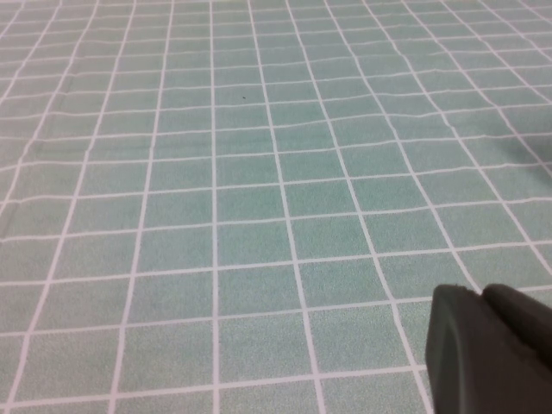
Please report the distance between the lens and the spot at pixel (405, 268). A rough figure will do. Answer: 320 mm
Please report the distance between the lens and the spot at pixel (104, 152). A rough figure will do. Answer: 424 mm
Please report the distance between the lens and the spot at pixel (532, 176). A rough figure will do. Answer: 385 mm
Please report the distance between the lens and the spot at pixel (345, 153). A rough figure will do. Answer: 415 mm
Please report the distance between the lens and the spot at pixel (48, 339). A rough figure will do. Answer: 286 mm
Please report the distance between the lens and the spot at pixel (89, 207). A rough figure will do. Answer: 370 mm
Depth of the spot at pixel (191, 266) from the viewer? A rough figure will do. Answer: 324 mm
